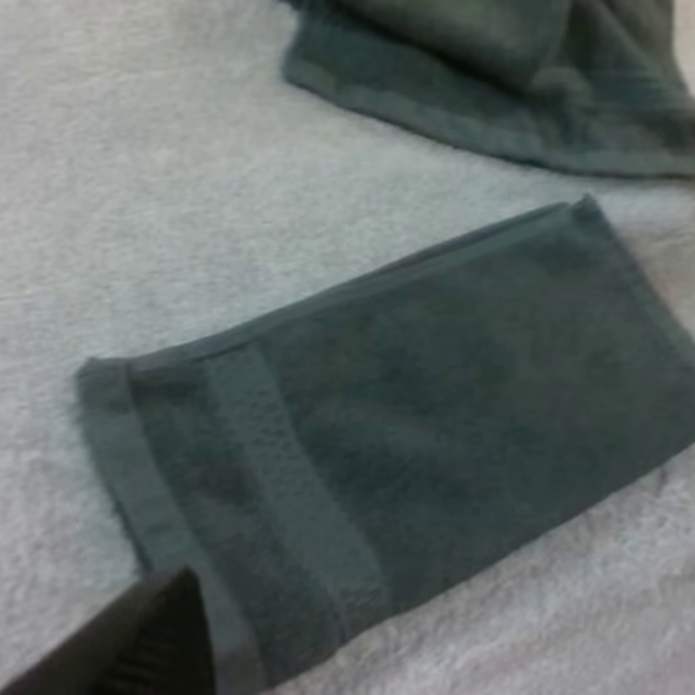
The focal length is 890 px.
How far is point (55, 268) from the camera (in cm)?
36.3
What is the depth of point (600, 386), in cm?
44.6
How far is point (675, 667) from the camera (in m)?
0.40
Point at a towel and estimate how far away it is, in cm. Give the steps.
Location: (340, 455)
Endpoints: (331, 291), (487, 566)
Size in pixels = √((487 - 331)² + (566 - 291)²) = 316 px
True size ≈ 14.1 cm
Depth = focal length · true size / size in pixels = 890 · 14.1 / 316 = 39.7 cm
